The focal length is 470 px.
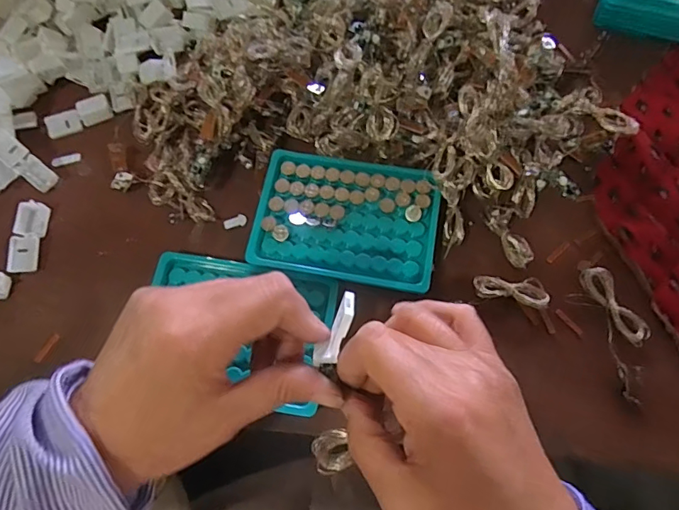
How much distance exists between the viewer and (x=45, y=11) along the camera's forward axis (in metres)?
0.41

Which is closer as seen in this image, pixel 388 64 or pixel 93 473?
pixel 93 473

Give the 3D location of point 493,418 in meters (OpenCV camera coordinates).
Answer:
(0.065, 0.068, 0.197)

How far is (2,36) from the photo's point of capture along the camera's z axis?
39.9 centimetres

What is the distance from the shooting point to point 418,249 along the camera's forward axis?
1.133ft

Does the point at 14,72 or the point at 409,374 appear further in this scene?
the point at 14,72

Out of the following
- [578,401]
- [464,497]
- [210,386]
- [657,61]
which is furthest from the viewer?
[657,61]

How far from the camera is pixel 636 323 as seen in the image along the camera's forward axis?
1.070 feet

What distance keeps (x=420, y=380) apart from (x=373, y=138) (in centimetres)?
21.8

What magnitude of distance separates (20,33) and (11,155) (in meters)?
0.12

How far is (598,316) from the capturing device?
33.0 cm

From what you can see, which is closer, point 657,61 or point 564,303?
point 564,303

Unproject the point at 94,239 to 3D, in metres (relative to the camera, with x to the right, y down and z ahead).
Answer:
(-0.191, -0.012, 0.369)

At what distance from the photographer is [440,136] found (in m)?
0.34

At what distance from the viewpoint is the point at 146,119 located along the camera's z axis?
398mm

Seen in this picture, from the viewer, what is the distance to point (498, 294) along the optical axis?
33.9 cm

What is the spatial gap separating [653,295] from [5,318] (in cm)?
47.3

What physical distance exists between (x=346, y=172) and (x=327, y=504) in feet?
0.80

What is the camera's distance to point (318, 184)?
1.176ft

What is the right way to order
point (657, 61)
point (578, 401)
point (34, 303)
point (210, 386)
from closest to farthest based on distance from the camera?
point (210, 386)
point (578, 401)
point (34, 303)
point (657, 61)

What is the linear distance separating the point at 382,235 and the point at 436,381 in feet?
0.55

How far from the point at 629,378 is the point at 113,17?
510mm

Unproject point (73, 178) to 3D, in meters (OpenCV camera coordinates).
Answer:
(-0.221, -0.063, 0.392)
